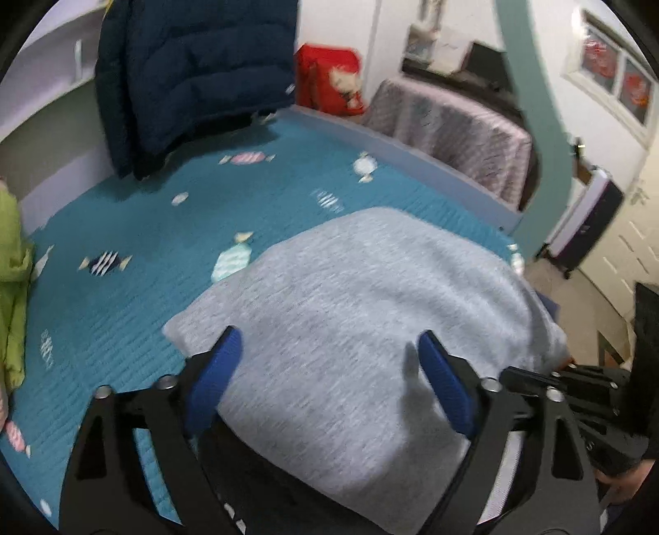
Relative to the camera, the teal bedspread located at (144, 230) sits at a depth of 19 inches.
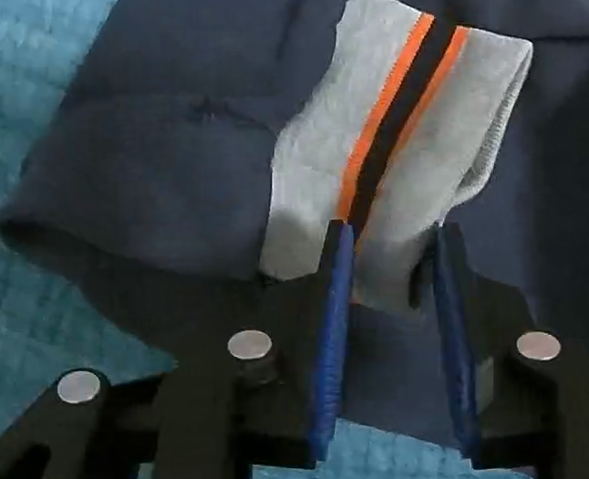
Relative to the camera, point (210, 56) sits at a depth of 6 inches.
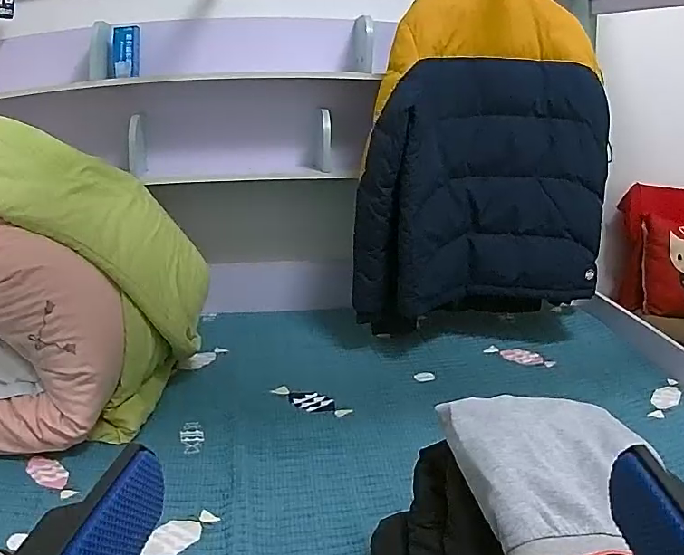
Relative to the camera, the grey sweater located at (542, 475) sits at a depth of 19 inches.
